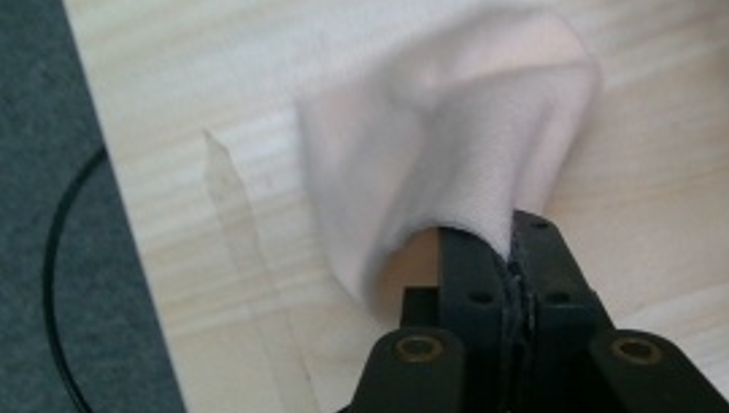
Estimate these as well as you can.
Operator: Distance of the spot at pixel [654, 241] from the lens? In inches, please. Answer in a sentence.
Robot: The spot at pixel [654, 241] has a depth from the camera of 6 inches.
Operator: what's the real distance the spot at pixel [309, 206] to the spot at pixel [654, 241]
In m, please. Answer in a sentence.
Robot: The segment joining the spot at pixel [309, 206] and the spot at pixel [654, 241] has a length of 0.10 meters.
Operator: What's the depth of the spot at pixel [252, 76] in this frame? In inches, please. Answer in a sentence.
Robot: The distance between the lens and the spot at pixel [252, 76] is 7 inches.
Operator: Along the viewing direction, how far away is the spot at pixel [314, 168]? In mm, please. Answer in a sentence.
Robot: The camera sees the spot at pixel [314, 168] at a depth of 172 millimeters.
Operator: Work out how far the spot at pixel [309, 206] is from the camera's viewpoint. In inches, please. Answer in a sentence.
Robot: In camera coordinates, the spot at pixel [309, 206] has a depth of 7 inches.
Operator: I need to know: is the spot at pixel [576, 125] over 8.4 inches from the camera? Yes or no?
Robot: no
